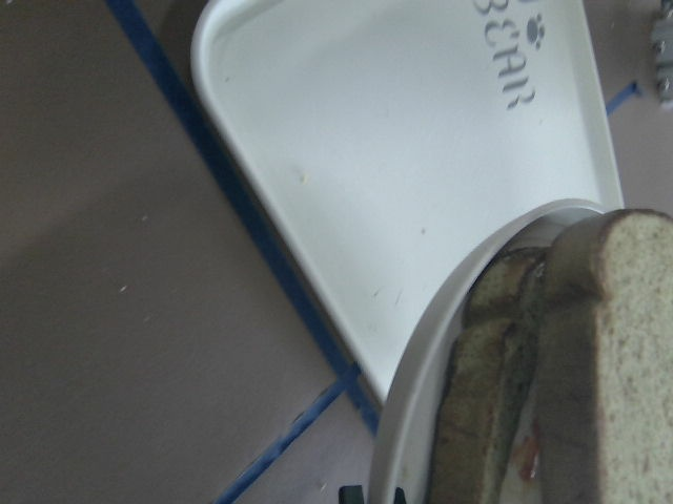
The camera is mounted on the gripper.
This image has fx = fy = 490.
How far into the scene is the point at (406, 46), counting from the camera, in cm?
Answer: 26.8 centimetres
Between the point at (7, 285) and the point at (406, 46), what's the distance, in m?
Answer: 0.222 metres
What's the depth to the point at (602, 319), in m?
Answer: 0.134 metres
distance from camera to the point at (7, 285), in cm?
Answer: 18.4 centimetres
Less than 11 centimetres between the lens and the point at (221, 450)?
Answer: no
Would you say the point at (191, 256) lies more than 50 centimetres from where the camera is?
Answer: no
